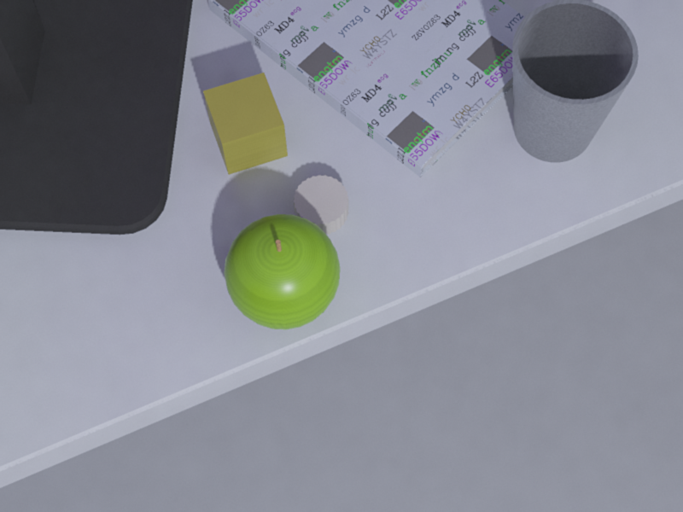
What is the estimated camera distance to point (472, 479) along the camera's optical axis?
1.333 metres

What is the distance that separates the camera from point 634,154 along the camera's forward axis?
743mm

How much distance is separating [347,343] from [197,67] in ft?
2.205

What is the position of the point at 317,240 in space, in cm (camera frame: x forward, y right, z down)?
(66.3, -1.3, -0.9)

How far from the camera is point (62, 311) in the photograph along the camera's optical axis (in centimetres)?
70.5

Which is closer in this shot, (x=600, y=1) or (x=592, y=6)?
(x=592, y=6)

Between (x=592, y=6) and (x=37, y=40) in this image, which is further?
(x=37, y=40)

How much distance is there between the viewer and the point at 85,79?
2.489ft

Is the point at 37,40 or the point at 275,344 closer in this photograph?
the point at 275,344

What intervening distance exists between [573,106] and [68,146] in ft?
0.996

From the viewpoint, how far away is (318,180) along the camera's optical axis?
72.1 centimetres

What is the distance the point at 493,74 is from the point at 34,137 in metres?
0.286

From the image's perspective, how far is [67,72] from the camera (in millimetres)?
761

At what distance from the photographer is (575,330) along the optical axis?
140.3 centimetres

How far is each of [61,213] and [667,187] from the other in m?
0.364

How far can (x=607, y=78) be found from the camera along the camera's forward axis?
71.2 cm

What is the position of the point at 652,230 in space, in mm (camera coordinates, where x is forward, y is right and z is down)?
(1454, 374, -30)
